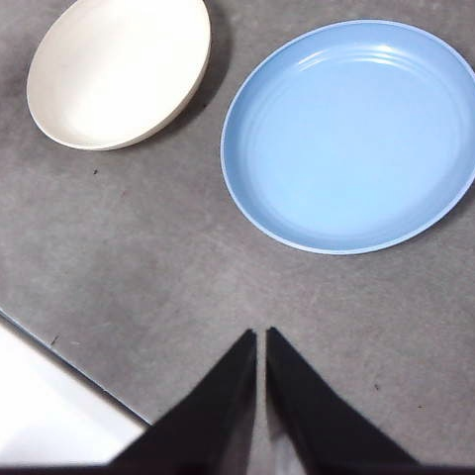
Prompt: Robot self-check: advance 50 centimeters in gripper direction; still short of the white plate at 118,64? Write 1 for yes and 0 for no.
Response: 0

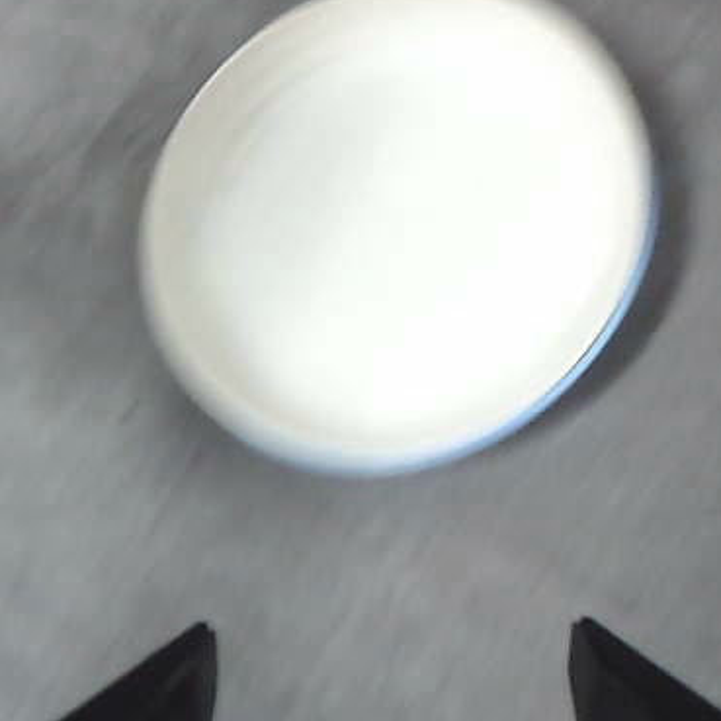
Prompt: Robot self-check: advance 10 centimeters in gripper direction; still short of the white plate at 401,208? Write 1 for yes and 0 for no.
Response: 1

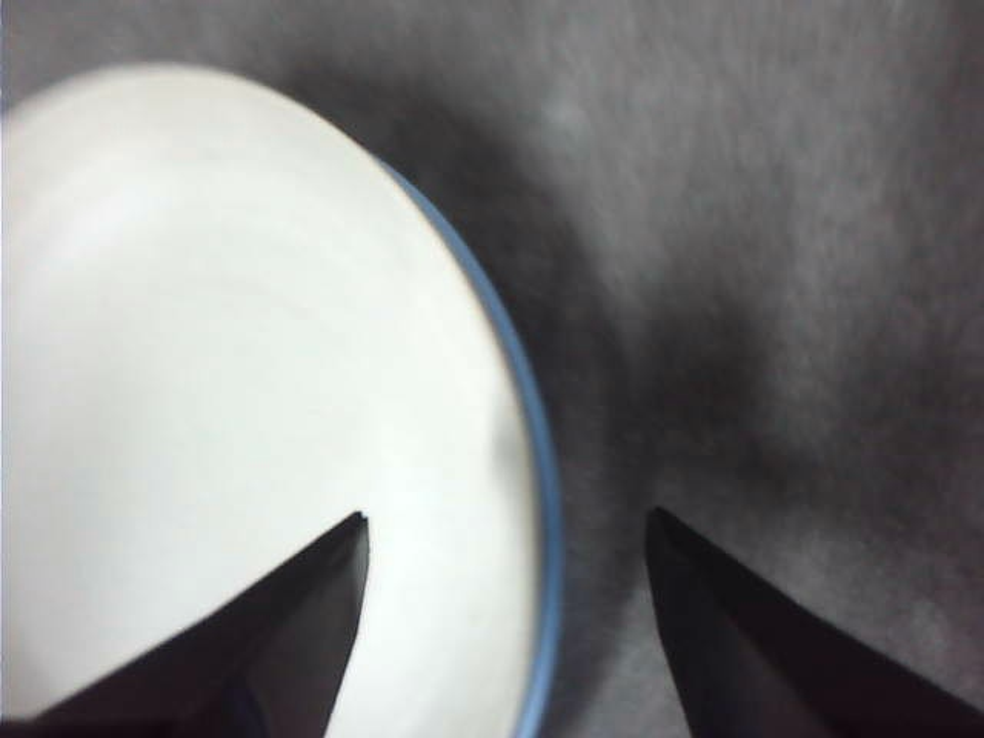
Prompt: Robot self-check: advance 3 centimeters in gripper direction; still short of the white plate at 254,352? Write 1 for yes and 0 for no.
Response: 1

